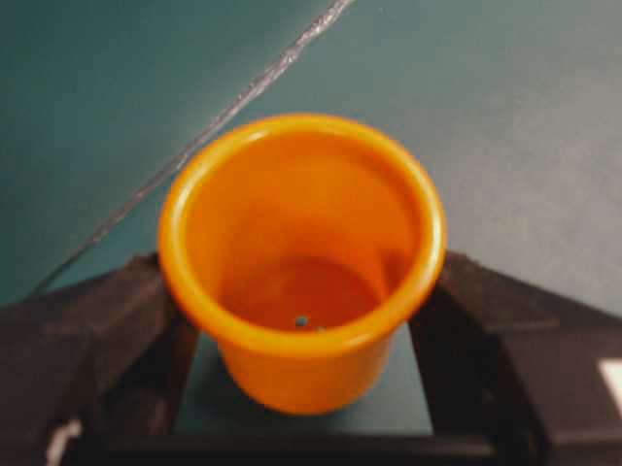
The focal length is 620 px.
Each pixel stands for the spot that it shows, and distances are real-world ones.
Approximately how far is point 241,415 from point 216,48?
0.512ft

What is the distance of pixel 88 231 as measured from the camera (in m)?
0.206

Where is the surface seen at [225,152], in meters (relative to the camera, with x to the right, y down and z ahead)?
(-0.016, -0.016, 0.131)

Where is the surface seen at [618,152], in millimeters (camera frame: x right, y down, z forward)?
(114, -27, 219)

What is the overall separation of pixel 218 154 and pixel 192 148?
0.099 m

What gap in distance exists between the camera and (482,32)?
0.855 ft

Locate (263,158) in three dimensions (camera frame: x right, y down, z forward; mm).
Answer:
(-8, -16, 138)

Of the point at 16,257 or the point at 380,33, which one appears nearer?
the point at 16,257

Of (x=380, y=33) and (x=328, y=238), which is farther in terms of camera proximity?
(x=380, y=33)

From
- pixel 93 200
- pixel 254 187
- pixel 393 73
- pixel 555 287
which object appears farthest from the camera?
pixel 393 73

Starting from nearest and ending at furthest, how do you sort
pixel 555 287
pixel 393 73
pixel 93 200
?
pixel 555 287 → pixel 93 200 → pixel 393 73

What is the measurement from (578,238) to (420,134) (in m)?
0.066

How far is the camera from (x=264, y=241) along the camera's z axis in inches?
6.21

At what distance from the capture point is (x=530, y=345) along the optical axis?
0.082 m

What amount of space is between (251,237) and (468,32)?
160mm

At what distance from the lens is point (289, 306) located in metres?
0.171

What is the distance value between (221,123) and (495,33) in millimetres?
123

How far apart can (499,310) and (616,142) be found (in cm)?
15.8

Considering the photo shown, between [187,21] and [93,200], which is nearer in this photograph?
[93,200]

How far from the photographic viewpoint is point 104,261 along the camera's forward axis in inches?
7.89

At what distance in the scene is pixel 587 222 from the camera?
0.202 m

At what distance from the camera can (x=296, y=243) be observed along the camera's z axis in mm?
161

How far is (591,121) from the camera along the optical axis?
0.750 feet
